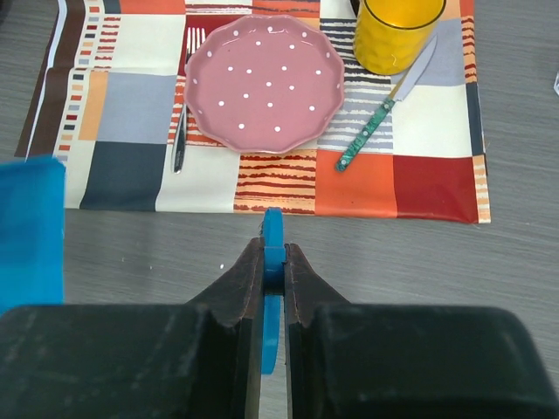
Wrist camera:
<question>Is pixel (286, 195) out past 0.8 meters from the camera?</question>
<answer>No.</answer>
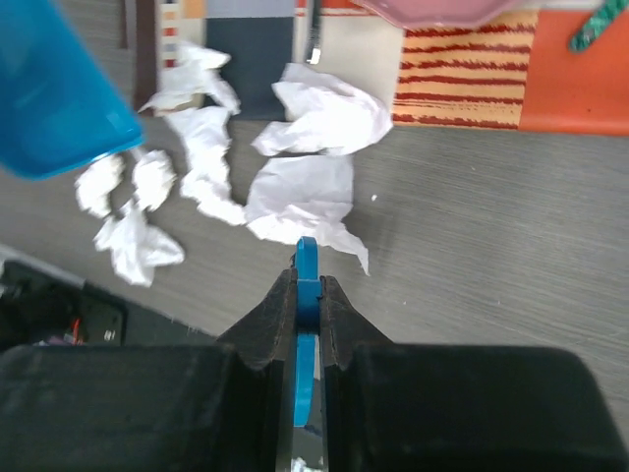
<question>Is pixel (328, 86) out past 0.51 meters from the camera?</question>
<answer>No.</answer>
